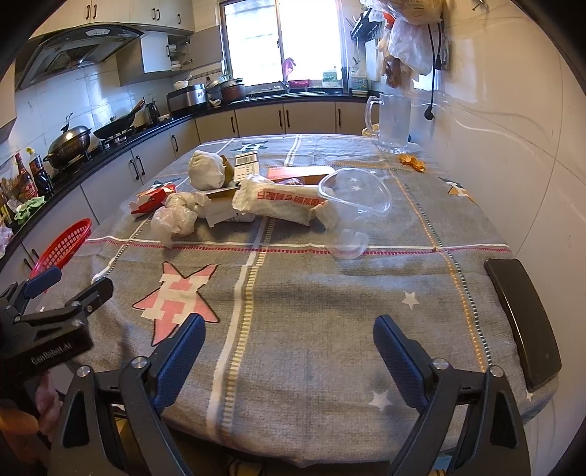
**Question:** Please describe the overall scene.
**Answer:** A table covered with a grey cloth decorated with stars and stripes occupies most of the view, with several bags and packages, a clear plastic or glass vessel, and a pitcher towards its far end and a dark phone-like object at its right edge. Behind it are light cabinets with a dark countertop holding pots and other kitchen items, beneath a bright window. Black gripper parts are visible along the lower edge of the image.

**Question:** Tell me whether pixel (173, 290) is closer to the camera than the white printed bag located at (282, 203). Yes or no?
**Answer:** Yes

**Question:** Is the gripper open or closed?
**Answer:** It is open.

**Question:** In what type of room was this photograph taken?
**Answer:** A kitchen.

